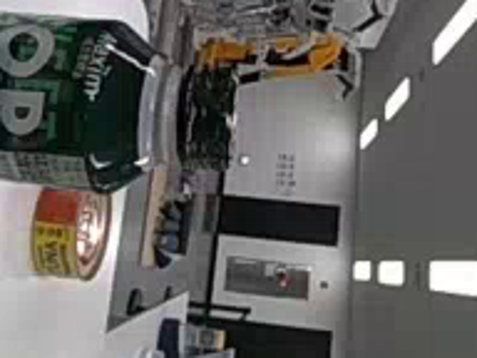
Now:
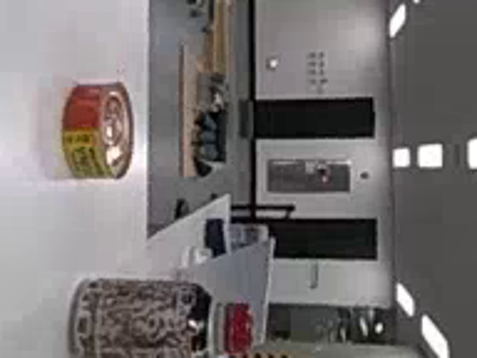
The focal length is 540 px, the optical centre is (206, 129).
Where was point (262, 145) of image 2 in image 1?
[224, 241]
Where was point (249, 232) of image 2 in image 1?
[204, 335]
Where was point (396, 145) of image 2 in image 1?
[358, 257]
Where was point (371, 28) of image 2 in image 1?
[343, 138]
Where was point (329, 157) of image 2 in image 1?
[289, 262]
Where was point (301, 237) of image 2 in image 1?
[254, 343]
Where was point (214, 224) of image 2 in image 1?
[170, 325]
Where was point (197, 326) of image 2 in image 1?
out of view
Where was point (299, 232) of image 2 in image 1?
[252, 337]
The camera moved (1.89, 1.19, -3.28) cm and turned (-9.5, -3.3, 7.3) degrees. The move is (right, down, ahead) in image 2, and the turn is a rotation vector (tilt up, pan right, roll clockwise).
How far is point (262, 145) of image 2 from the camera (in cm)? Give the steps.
Match in image 1: (224, 241)
Lens distortion: small
Corrected for the turn = (224, 241) rotated by (9.5, 3.3, -7.3) degrees = (263, 145)
Disparity in x = 263 - 262 = 1 px, too small to triangulate
Depth by eye ≈ 1085.3 cm
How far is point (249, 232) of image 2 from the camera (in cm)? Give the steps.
Match in image 1: (204, 335)
Lens distortion: small
Corrected for the turn = (204, 335) rotated by (9.5, 3.3, -7.3) degrees = (254, 235)
Disparity in x = 254 - 249 = 5 px, too small to triangulate
Depth by eye ≈ 200.1 cm
